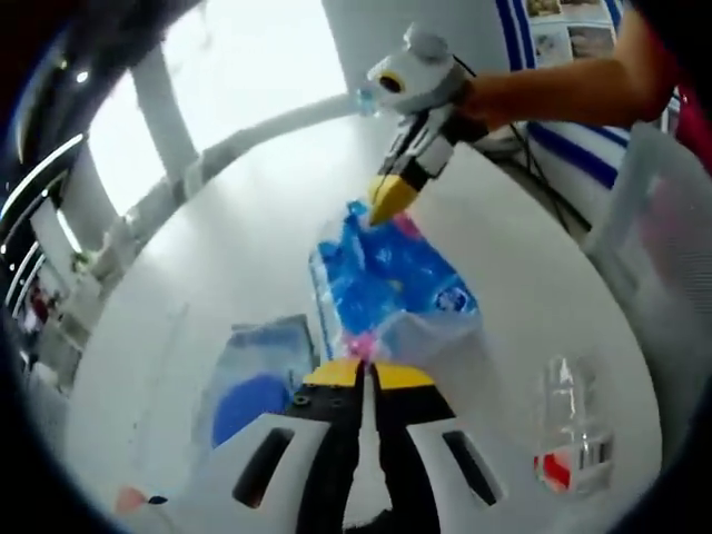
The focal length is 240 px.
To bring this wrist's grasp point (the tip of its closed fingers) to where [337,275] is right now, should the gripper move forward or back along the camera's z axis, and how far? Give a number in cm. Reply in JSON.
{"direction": "forward", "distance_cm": 5.8}

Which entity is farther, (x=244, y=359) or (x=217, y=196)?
(x=217, y=196)

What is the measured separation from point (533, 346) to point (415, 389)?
0.464 ft

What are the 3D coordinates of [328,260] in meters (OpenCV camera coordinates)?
(-0.031, 0.000, 0.195)

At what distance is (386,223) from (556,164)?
191.5 cm

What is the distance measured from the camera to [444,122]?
0.581ft

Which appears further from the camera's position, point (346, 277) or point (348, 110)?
point (348, 110)

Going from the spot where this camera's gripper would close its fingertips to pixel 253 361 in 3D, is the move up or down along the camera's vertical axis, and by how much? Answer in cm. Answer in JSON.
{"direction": "down", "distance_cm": 4.4}

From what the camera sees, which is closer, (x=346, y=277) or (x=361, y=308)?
(x=361, y=308)

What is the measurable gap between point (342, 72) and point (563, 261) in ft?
7.295

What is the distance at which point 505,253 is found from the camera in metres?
0.233

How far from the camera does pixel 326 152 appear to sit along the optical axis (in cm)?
70.7

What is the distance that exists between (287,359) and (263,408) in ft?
0.167

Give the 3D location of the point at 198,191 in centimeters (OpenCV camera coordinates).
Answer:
(-87.4, -36.1, 97.1)

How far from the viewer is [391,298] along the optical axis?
0.157 metres

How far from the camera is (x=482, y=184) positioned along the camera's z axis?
1.157ft

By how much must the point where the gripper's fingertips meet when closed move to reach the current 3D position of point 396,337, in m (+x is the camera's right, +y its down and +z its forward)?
(0.022, -0.003, 0.016)

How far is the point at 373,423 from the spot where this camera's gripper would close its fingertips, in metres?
0.071

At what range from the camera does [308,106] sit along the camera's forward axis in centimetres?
180.3

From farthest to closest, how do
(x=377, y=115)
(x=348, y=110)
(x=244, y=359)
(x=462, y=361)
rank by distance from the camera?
1. (x=348, y=110)
2. (x=377, y=115)
3. (x=244, y=359)
4. (x=462, y=361)

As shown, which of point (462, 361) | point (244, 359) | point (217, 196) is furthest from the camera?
point (217, 196)

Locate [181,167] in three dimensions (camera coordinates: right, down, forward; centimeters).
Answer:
(-219.1, -111.5, 201.5)

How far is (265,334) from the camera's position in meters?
0.202

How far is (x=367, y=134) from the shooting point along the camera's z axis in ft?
2.644

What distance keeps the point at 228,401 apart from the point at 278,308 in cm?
12.0

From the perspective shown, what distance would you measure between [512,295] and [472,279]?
45 millimetres

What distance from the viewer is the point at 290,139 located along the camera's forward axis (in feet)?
4.022
